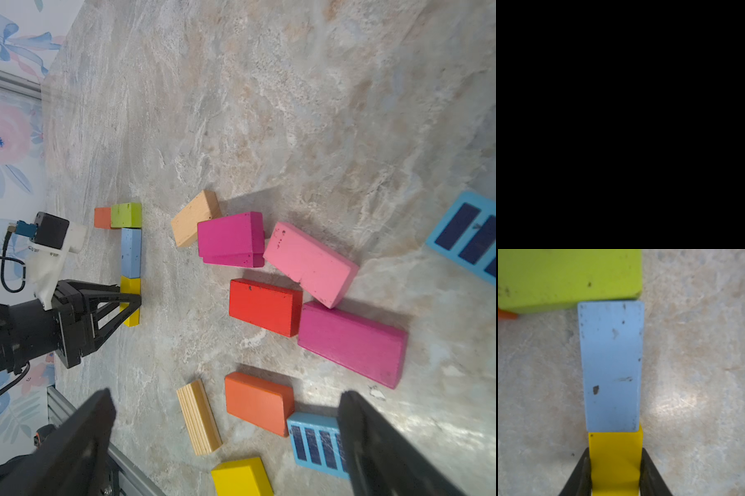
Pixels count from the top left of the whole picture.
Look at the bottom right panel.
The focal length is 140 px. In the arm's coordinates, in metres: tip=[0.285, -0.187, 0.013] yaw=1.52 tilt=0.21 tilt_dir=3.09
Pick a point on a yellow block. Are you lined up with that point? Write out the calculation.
Yellow block: pixel (614, 473)
Spot straight below the gripper: (615, 452)
Gap right in the image ≈ -0.001 m
Gap up in the image ≈ 0.000 m
Image right, in the arm's axes = (cos(yaw), sin(yaw)) = (cos(1.52), sin(1.52)) = (0.051, 0.999)
Image up, in the arm's axes = (-sin(yaw), cos(yaw)) = (-0.999, 0.051)
Move = gap right × image right + gap up × image up = -0.001 × (0.051, 0.999) + 0.000 × (-0.999, 0.051) = (0.000, -0.001) m
Target = tip + move = (0.285, -0.187) + (0.000, -0.001) = (0.285, -0.188) m
Length of the move = √(0.000² + (-0.001)²) = 0.001 m
Lined up (within 0.02 m)? 0.001 < 0.02, so yes
